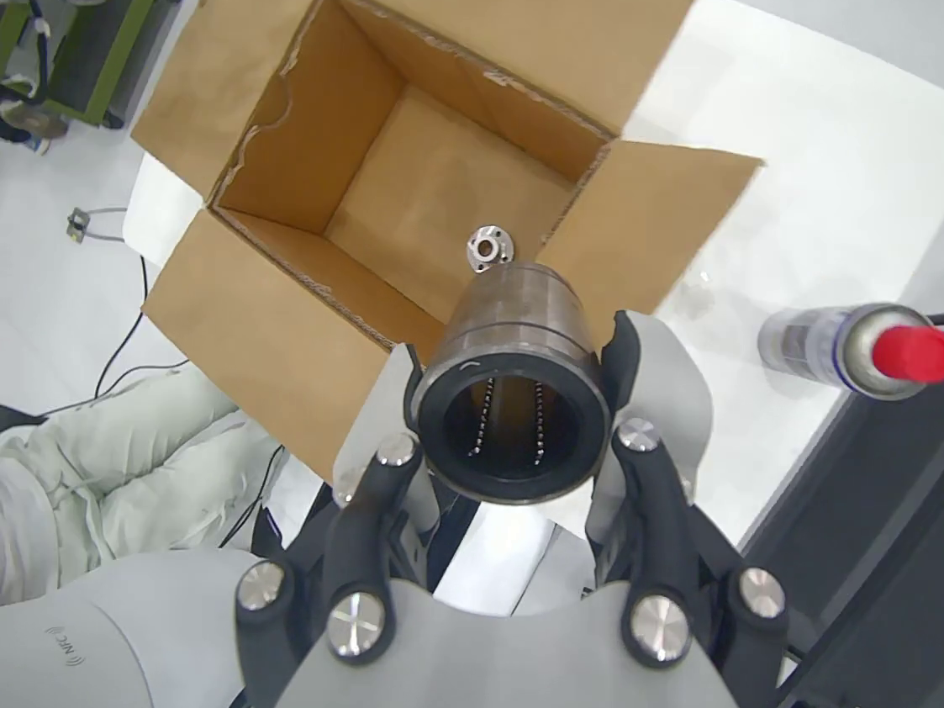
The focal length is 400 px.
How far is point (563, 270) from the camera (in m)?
0.28
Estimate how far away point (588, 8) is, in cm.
25.1
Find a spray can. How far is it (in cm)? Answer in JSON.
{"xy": [883, 351], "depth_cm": 23.2}
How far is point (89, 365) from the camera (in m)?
1.41
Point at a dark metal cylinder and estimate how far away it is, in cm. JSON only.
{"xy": [509, 409], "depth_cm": 11.8}
